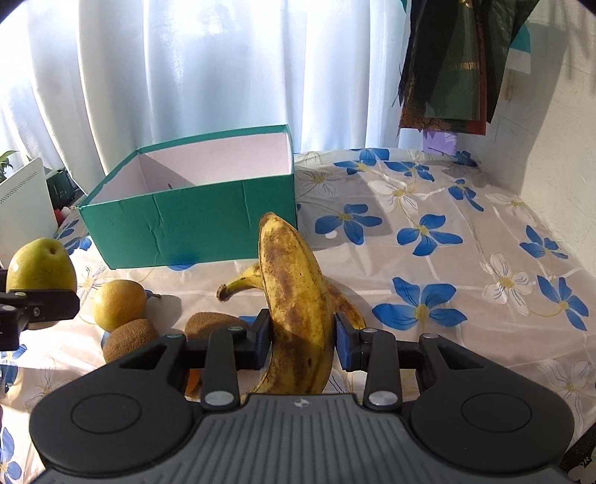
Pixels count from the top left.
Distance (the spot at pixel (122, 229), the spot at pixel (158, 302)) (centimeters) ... 10
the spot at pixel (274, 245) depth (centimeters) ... 14
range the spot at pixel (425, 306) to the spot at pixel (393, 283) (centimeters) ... 5
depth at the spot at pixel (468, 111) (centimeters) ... 30
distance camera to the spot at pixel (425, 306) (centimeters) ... 28
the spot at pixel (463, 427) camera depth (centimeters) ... 4
